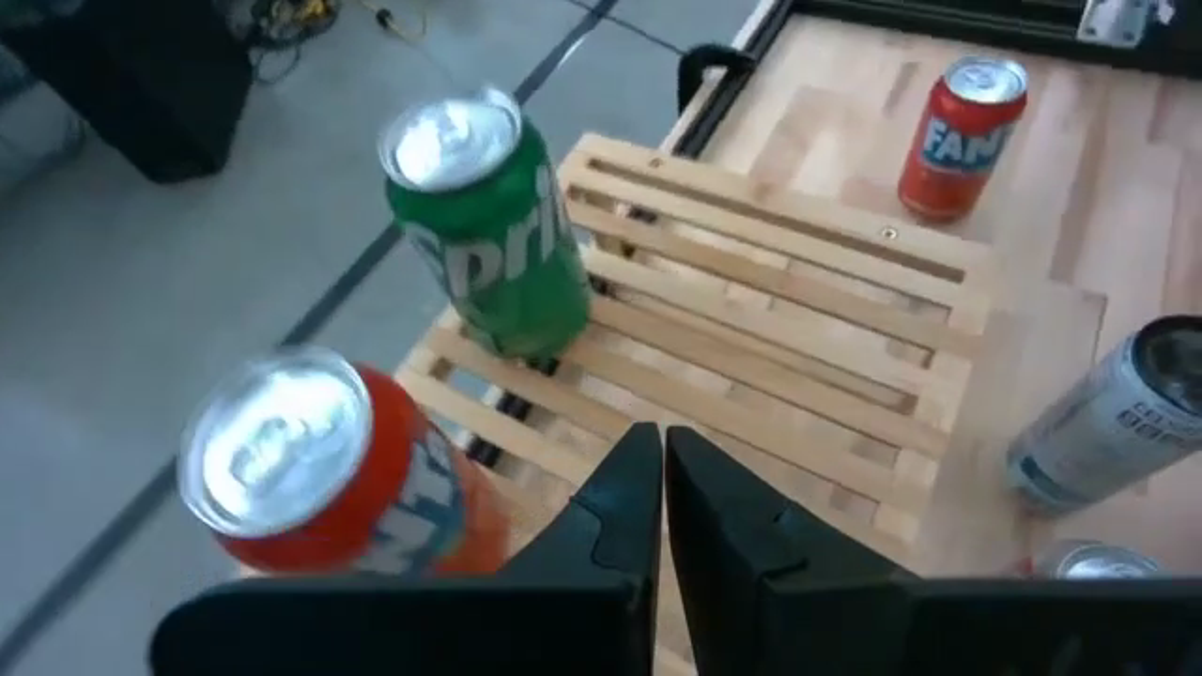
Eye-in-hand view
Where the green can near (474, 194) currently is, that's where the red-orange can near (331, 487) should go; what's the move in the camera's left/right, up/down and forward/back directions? Right 1.0 inches, up 3.6 inches, forward 2.2 inches.
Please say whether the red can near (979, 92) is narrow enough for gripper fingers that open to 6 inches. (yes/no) Yes.
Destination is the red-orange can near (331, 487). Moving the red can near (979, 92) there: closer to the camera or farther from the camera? Closer.
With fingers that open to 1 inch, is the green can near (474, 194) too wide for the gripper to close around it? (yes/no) Yes.
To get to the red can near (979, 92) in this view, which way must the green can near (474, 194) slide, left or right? Right.
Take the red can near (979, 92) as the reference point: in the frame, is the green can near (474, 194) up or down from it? Down.
